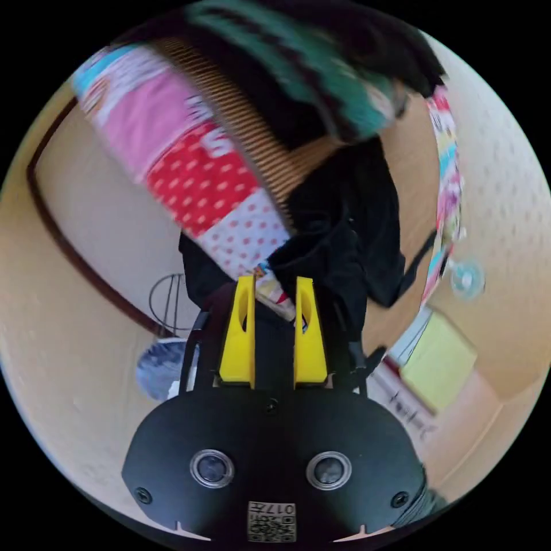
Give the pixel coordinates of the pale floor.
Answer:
(69, 321)

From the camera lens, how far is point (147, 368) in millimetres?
500

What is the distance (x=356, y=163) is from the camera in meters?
0.267

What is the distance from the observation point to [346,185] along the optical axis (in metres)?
0.281

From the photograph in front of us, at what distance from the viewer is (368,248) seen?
388 mm

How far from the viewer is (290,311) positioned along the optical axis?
15.03 inches

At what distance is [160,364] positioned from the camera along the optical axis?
1.657 feet

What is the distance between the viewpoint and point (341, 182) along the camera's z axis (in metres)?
0.275
